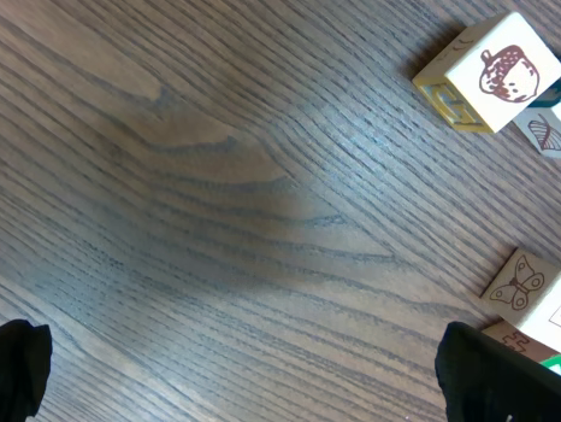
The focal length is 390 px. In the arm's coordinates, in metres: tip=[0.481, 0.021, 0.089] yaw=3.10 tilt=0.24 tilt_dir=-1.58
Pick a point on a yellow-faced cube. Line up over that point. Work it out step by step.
Yellow-faced cube: pixel (496, 68)
Going straight down, the gripper lands at: (229, 235)
Offset right in the picture ≈ 0.094 m
Offset up in the picture ≈ 0.073 m
Picture right, in the arm's axes = (cos(yaw), sin(yaw)) = (cos(3.10), sin(3.10)) = (-0.999, 0.042)
Picture up, in the arm's axes = (-sin(yaw), cos(yaw)) = (-0.042, -0.999)
Move = offset right · picture right + offset up · picture up = 0.094 · (-0.999, 0.042) + 0.073 · (-0.042, -0.999) = (-0.097, -0.069) m
Goal = tip + move = (0.481, 0.021) + (-0.097, -0.069) = (0.384, -0.048) m
Distance to move = √((-0.097)² + (-0.069)²) = 0.119 m
Lined up before moving (within 0.02 m)? 0.119 ≥ 0.02, so no
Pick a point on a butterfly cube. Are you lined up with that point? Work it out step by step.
Butterfly cube: pixel (553, 305)
Going straight down, the gripper lands at: (229, 235)
Offset right in the picture ≈ 0.133 m
Offset up in the picture ≈ -0.018 m
Picture right, in the arm's axes = (cos(yaw), sin(yaw)) = (cos(3.10), sin(3.10)) = (-0.999, 0.042)
Picture up, in the arm's axes = (-sin(yaw), cos(yaw)) = (-0.042, -0.999)
Move = offset right · picture right + offset up · picture up = 0.133 · (-0.999, 0.042) + (-0.018) · (-0.042, -0.999) = (-0.132, 0.024) m
Goal = tip + move = (0.481, 0.021) + (-0.132, 0.024) = (0.349, 0.045) m
Distance to move = √((-0.132)² + 0.024²) = 0.134 m
Lined up (within 0.02 m)? 0.134 ≥ 0.02, so no
